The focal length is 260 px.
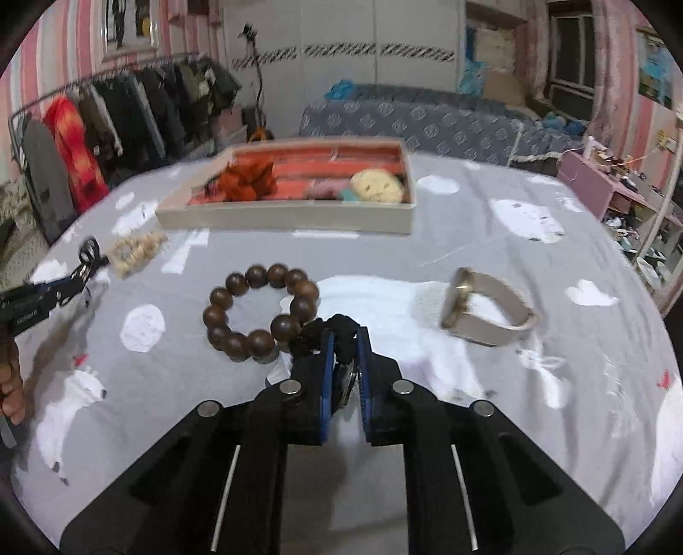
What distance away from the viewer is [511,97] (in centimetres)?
222.2

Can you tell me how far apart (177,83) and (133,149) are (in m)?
0.668

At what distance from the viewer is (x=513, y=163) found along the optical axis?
1257 mm

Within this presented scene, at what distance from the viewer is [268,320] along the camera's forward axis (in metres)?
0.196

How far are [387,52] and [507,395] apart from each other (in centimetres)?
348.8

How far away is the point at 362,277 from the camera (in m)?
0.224

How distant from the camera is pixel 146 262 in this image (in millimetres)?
259

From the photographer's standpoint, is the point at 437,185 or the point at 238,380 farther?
the point at 437,185

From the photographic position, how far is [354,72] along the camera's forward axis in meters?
2.490

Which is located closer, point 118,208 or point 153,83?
point 118,208

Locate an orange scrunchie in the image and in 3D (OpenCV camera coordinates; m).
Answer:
[248, 177], at (-0.116, -0.123, 0.297)

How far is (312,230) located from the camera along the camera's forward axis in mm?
277

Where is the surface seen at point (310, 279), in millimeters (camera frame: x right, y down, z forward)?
(-26, 2, 225)

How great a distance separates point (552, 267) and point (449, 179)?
0.669 ft

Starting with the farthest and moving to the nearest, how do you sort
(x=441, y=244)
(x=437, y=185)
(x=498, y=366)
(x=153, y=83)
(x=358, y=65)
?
1. (x=358, y=65)
2. (x=153, y=83)
3. (x=437, y=185)
4. (x=441, y=244)
5. (x=498, y=366)

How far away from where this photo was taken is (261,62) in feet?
7.903

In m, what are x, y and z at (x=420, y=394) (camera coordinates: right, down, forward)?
(0.023, 0.034, 0.068)

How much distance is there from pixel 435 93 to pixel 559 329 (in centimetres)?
323.6
